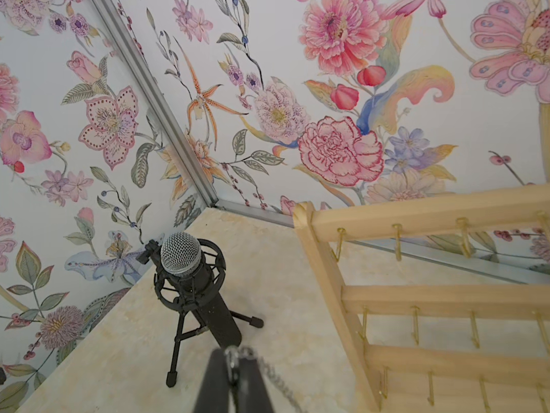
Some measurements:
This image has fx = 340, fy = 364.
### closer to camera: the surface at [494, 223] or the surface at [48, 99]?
surface at [494, 223]

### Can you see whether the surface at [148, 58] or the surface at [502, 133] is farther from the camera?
surface at [148, 58]

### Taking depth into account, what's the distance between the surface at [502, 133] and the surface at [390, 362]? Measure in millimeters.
264

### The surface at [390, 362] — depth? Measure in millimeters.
375

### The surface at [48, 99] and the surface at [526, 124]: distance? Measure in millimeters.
761

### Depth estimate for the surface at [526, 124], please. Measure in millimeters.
395

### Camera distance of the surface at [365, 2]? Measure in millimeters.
396

